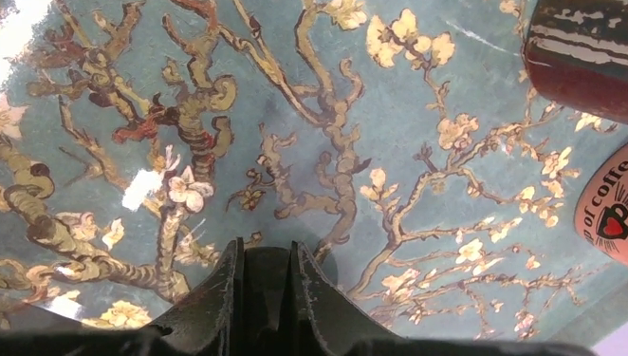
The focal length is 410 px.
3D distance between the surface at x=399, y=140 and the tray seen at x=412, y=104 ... 1.5 cm
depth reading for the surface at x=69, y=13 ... 11.0 cm
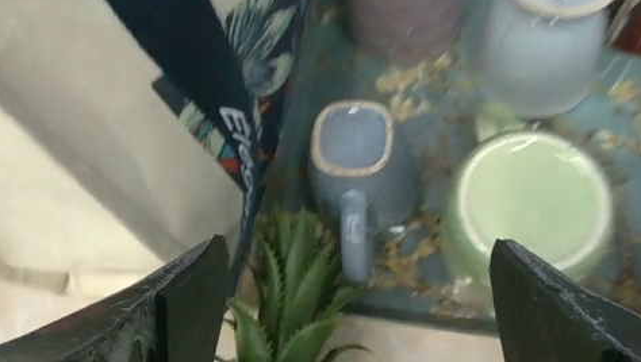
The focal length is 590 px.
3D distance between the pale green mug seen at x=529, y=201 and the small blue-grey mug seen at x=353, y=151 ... 9.2 cm
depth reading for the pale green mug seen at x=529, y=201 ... 27.6 cm
